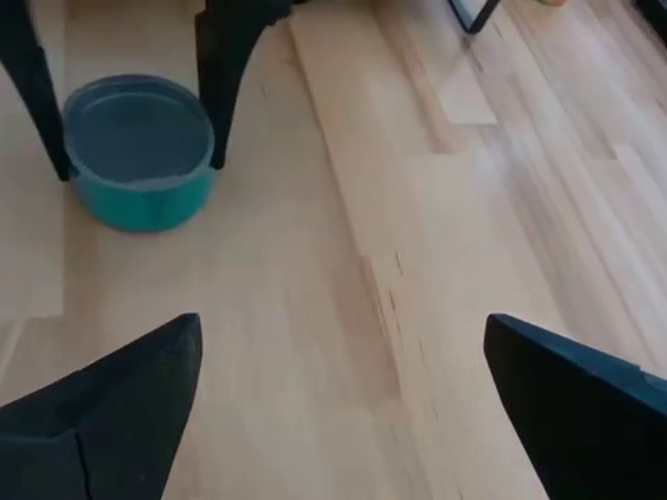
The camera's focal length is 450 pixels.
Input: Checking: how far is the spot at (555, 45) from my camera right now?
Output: The camera is 40 cm from the spot at (555, 45).
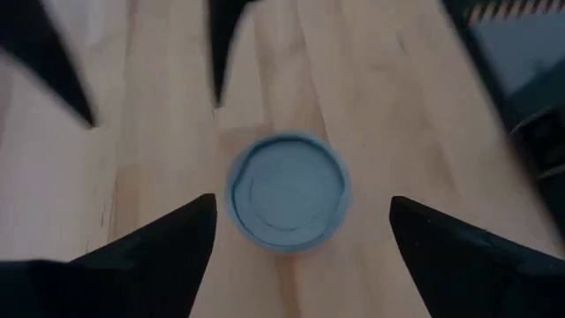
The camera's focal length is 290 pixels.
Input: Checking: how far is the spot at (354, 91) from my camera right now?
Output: The camera is 26 cm from the spot at (354, 91).
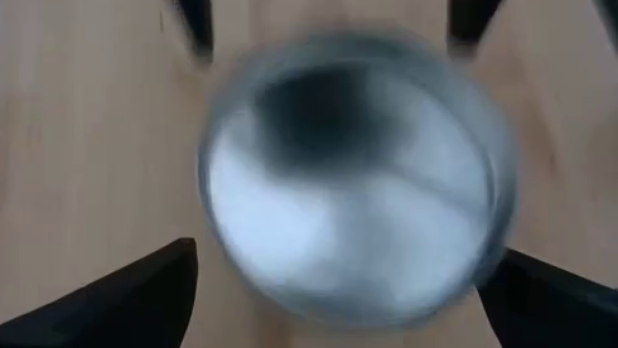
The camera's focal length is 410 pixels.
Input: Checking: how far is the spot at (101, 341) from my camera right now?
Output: The camera is 6 cm from the spot at (101, 341).
